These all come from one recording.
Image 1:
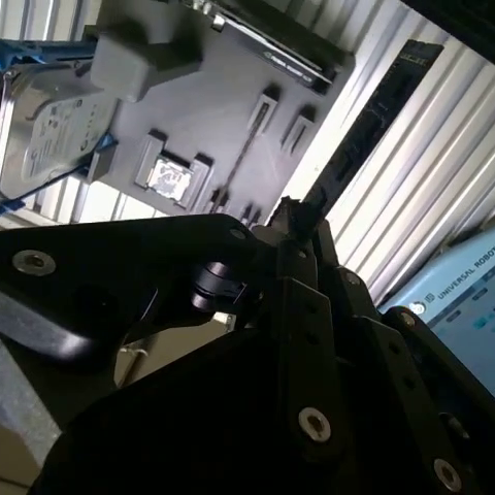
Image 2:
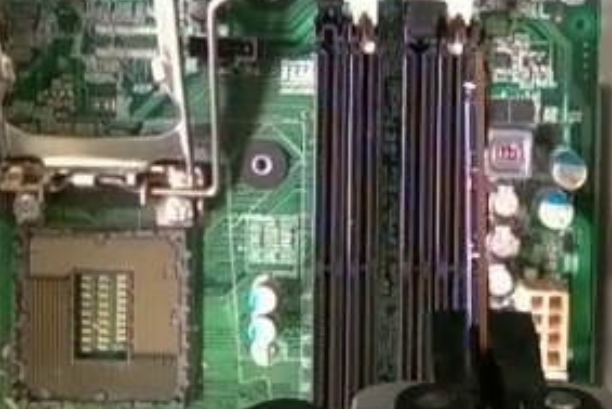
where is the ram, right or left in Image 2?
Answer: right
